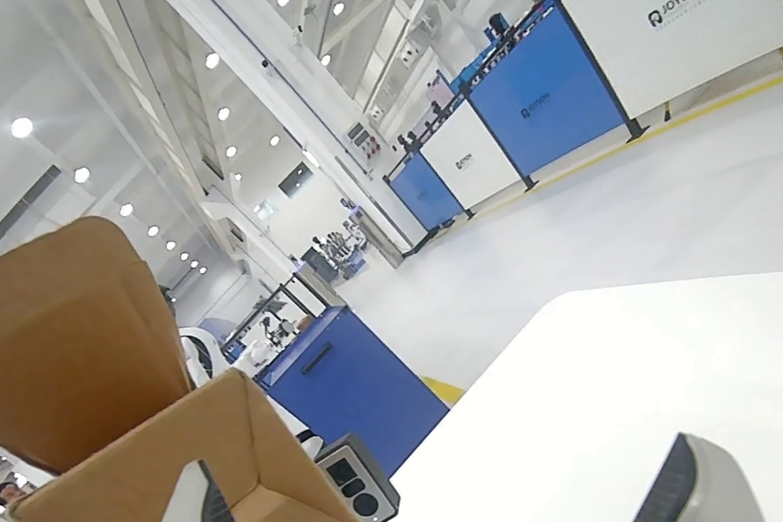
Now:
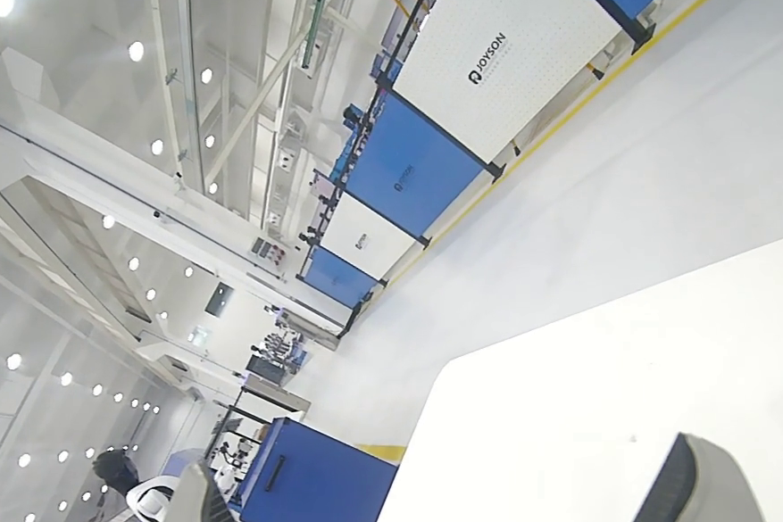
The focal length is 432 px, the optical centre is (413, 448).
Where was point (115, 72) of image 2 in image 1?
out of view
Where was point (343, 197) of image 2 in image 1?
[461, 108]
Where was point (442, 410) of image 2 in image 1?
[542, 340]
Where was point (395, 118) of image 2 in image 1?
[551, 35]
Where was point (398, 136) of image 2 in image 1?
[546, 57]
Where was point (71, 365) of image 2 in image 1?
[135, 197]
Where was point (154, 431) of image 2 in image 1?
[196, 290]
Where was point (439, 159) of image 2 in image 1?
[581, 96]
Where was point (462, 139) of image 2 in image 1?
[613, 82]
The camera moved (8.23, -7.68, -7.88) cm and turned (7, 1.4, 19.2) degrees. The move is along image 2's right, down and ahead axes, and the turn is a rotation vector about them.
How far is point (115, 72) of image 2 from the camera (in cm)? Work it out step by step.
In image 1: out of view, so can't triangulate
Depth by eye ≈ 366.5 cm
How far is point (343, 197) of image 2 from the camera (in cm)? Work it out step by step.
In image 1: (461, 108)
Lens distortion: too large to triangulate
Depth by eye ≈ 457.2 cm
